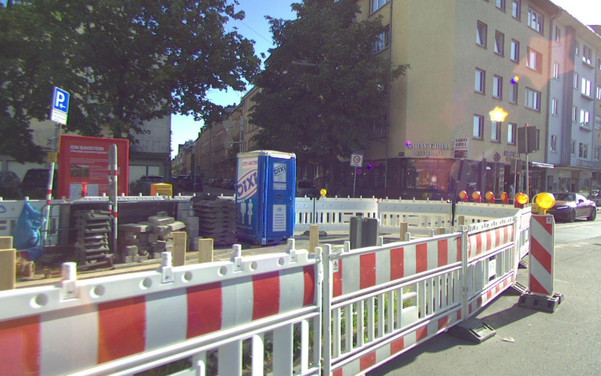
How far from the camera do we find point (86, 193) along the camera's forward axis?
8880mm

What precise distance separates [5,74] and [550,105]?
32982 mm

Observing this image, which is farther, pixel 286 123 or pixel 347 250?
pixel 286 123

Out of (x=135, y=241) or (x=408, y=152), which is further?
(x=408, y=152)

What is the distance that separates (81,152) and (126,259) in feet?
12.9

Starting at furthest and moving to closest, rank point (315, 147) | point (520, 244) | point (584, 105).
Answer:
point (584, 105)
point (315, 147)
point (520, 244)

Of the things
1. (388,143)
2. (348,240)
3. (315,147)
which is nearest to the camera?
(348,240)

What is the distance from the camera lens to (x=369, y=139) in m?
26.5

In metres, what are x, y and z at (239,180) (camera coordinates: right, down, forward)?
(-1.60, -0.19, 10.57)

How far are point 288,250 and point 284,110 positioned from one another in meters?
14.2

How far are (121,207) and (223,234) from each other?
225cm

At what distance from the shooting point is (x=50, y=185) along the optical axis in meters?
8.35

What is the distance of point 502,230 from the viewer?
5.53 meters

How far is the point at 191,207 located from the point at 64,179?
3244 millimetres

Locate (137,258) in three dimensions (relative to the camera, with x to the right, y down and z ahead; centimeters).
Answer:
(-309, 129, 780)

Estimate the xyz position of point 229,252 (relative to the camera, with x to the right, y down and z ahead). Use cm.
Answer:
(-156, 136, 890)

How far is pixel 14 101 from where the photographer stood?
16.0 meters

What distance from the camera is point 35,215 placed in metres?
8.24

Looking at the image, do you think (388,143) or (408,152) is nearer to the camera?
(408,152)

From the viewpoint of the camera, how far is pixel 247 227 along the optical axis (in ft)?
33.5

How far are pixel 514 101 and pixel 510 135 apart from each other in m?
2.19

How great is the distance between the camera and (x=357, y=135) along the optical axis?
2221 cm

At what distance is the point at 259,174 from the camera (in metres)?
9.79
